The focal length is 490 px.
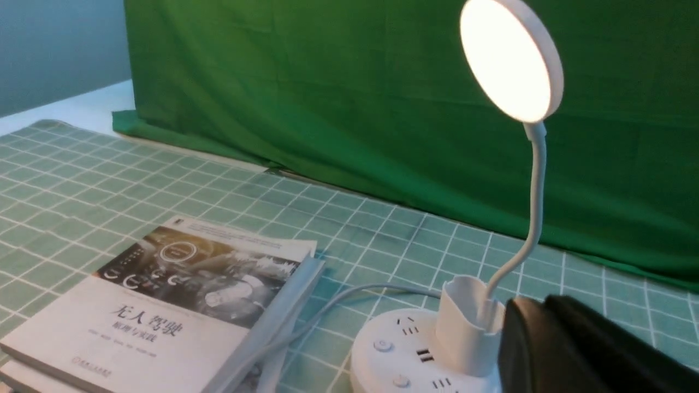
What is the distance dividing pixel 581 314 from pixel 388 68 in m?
0.606

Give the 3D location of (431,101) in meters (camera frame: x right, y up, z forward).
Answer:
(0.111, 0.135, 0.668)

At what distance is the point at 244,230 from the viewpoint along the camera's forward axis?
654mm

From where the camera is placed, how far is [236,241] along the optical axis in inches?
22.37

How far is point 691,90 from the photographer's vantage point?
1.752 ft

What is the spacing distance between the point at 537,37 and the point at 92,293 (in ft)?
1.459

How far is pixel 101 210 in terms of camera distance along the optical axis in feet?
2.204

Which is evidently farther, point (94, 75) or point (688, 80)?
point (94, 75)

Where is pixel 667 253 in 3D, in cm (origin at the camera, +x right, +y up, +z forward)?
(39.2, -6.4, 61.2)

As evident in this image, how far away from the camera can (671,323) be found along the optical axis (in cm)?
54.9

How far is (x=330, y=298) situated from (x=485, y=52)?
0.329 m

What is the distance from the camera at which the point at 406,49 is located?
65.4 cm

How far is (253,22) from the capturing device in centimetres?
74.6

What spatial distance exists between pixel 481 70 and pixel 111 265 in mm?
414

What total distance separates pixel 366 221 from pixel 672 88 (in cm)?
39.2

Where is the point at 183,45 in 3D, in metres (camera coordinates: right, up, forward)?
(-0.274, 0.260, 0.824)

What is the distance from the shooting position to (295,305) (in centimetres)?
50.9

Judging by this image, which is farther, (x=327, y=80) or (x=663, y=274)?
(x=327, y=80)

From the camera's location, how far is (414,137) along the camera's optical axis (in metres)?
0.700

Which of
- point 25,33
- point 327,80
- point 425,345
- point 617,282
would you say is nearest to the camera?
point 425,345

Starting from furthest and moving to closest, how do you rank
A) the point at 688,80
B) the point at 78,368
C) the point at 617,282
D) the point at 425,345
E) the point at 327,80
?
1. the point at 327,80
2. the point at 617,282
3. the point at 688,80
4. the point at 425,345
5. the point at 78,368

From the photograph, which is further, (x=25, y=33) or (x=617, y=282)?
(x=25, y=33)

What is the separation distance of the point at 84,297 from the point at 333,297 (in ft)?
0.812
